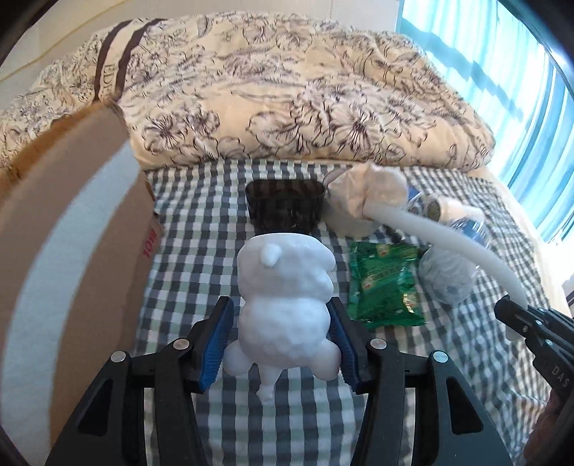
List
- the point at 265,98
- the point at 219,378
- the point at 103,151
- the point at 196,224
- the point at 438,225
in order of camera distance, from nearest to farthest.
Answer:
the point at 103,151, the point at 219,378, the point at 438,225, the point at 196,224, the point at 265,98

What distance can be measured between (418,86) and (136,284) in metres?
0.546

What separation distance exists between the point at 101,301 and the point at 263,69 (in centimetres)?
43.4

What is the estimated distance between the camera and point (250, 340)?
8.2cm

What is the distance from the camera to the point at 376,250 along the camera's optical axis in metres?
0.199

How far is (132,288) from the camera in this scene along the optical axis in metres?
0.134

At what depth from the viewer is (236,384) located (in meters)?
0.127

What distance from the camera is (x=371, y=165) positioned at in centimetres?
20.0

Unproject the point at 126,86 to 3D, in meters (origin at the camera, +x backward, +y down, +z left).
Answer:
(-0.349, -0.374, 0.388)

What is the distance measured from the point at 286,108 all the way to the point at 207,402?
0.335m

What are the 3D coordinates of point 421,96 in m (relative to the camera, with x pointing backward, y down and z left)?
(-0.322, -0.276, -0.272)

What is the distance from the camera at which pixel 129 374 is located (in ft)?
0.164

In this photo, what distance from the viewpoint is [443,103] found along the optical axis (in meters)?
0.308

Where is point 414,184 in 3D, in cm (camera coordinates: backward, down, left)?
(-28.8, -7.4, -19.0)

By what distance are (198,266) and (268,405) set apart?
0.135 m

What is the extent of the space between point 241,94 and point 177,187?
163 mm

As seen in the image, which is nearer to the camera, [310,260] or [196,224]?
[310,260]

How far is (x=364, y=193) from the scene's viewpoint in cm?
21.2

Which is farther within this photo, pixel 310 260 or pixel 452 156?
pixel 452 156

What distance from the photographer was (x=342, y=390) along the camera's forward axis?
0.129 meters

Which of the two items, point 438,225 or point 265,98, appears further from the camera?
point 265,98

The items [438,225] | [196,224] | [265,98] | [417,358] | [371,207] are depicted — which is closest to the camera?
[417,358]

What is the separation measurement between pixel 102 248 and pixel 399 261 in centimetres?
23.2
